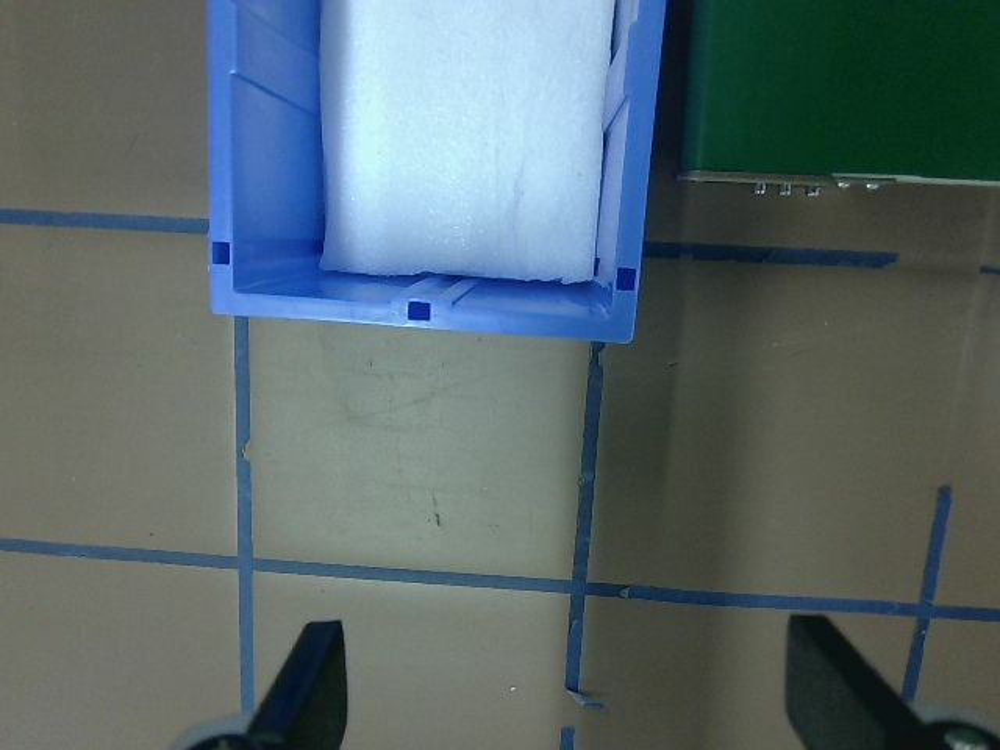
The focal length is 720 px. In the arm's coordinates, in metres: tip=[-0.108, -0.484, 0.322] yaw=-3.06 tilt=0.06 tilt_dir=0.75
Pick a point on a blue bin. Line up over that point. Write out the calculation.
Blue bin: at (266, 160)
Going straight down, the gripper lands at: (549, 389)
Offset right in the picture ≈ -0.143 m
Offset up in the picture ≈ 0.138 m
Picture right, in the arm's axes = (cos(yaw), sin(yaw)) = (cos(-3.06), sin(-3.06)) = (-0.997, -0.082)
Picture up, in the arm's axes = (-sin(yaw), cos(yaw)) = (0.082, -0.997)
Move = offset right × picture right + offset up × picture up = -0.143 × (-0.997, -0.082) + 0.138 × (0.082, -0.997) = (0.154, -0.126) m
Target = tip + move = (-0.108, -0.484) + (0.154, -0.126) = (0.046, -0.610) m
Distance to move = √(0.154² + (-0.126)²) = 0.199 m
Lined up to begin with (within 0.02 m)? 0.199 ≥ 0.02, so no
